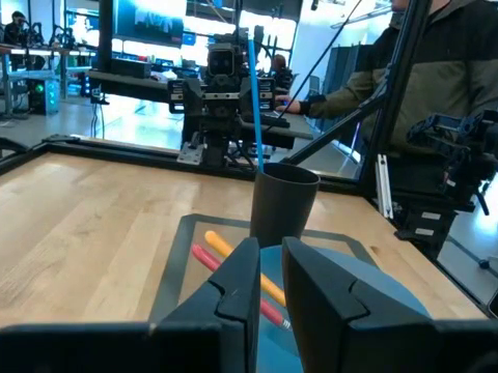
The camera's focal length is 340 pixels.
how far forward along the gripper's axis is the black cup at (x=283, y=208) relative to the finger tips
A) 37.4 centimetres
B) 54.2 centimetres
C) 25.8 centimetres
C
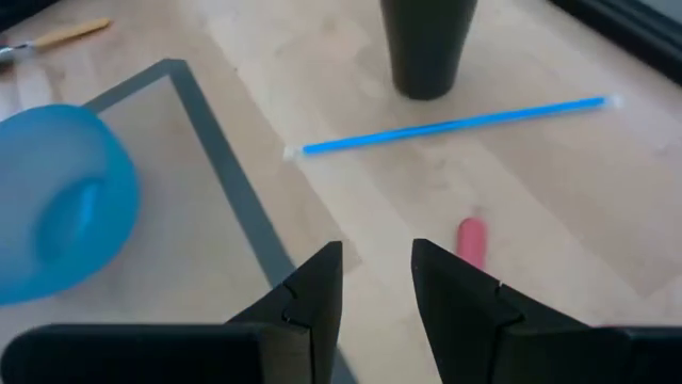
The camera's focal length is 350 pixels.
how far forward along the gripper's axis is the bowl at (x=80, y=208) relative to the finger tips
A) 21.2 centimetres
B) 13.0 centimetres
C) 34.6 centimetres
A
